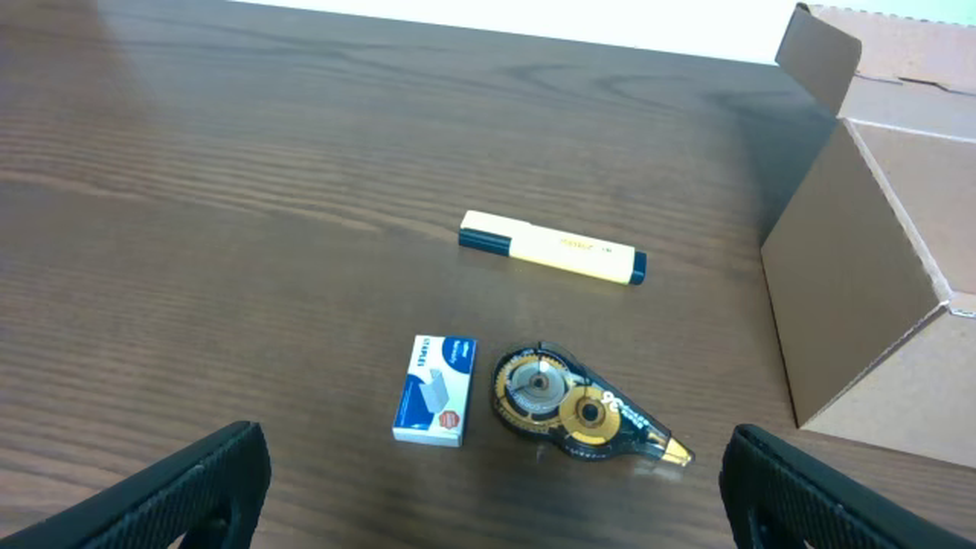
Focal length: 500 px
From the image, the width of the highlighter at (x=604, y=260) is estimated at 2 centimeters.
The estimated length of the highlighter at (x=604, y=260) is 12 centimeters.
